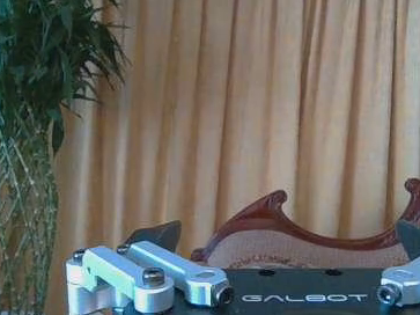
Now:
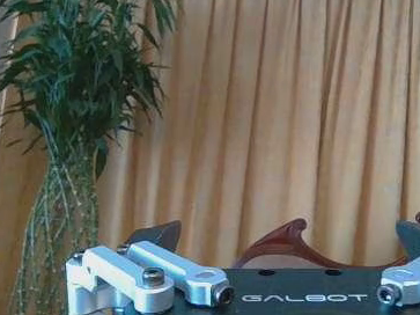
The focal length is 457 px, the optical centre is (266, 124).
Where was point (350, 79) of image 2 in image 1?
[331, 38]
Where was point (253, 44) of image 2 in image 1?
[226, 2]
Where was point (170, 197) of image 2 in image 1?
[140, 171]
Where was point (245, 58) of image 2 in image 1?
[217, 18]
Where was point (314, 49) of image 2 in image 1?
[292, 6]
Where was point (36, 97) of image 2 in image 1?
out of view
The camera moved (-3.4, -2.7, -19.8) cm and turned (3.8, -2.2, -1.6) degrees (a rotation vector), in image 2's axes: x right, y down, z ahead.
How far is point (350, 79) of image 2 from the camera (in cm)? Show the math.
In image 1: (331, 38)
Lens distortion: small
Without the rotation = (331, 38) rotated by (-3.8, 2.2, 1.6) degrees = (350, 71)
Disparity in y = 71 - 79 = -8 px, too small to triangulate
Depth ≈ 268.1 cm
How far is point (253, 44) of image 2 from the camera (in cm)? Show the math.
In image 1: (226, 2)
Lens distortion: small
Without the rotation = (226, 2) rotated by (-3.8, 2.2, 1.6) degrees = (247, 33)
Disparity in y = 33 - 44 = -11 px
Pixels from centre = 33 - 124 = -91 px
Depth = (focal length * move down - pixels from centre * move ahead) / disparity = (457 * (-2.7) - (-91) * (-19.8)) / (-11) = (-1233.9 - 1801.8) / (-11) = -3035.7 / (-11) = 276.0 cm
